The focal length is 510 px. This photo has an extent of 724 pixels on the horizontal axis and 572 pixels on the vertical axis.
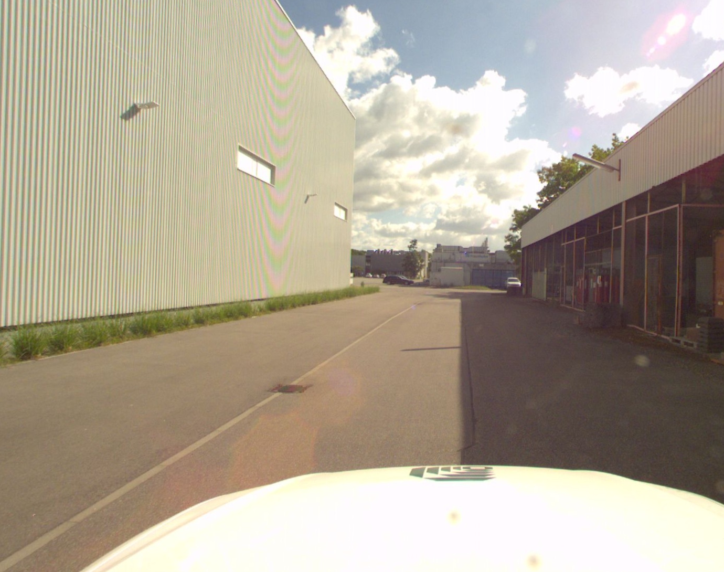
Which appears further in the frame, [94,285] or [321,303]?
[321,303]

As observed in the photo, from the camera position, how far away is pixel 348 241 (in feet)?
139

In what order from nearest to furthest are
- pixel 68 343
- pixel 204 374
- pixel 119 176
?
pixel 204 374, pixel 68 343, pixel 119 176

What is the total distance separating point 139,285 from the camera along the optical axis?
16084mm

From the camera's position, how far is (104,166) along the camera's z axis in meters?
14.4

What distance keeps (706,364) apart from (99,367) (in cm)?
995

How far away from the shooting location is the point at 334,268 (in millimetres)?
38170

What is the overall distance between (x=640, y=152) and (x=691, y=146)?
10.7ft

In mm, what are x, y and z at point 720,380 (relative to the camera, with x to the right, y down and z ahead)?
(5308, 1385, 6801)

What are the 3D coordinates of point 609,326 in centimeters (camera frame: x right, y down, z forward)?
(745, 120, 1427)

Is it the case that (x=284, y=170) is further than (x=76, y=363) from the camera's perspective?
Yes

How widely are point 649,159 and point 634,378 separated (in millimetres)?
7847

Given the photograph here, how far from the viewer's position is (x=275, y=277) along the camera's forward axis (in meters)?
26.6

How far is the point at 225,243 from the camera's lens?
21.2 metres

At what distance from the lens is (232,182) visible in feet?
70.7

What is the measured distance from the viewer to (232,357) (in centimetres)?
999

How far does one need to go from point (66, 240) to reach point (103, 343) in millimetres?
3914

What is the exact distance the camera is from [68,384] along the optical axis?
24.9 feet

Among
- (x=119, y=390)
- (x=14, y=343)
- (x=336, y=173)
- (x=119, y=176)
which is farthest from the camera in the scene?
(x=336, y=173)

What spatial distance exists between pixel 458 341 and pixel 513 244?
3926 cm

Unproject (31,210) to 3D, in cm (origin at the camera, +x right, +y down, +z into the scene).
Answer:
(-696, -162, 1232)

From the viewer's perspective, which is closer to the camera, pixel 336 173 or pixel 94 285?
pixel 94 285

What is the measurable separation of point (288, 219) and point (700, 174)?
64.7 ft
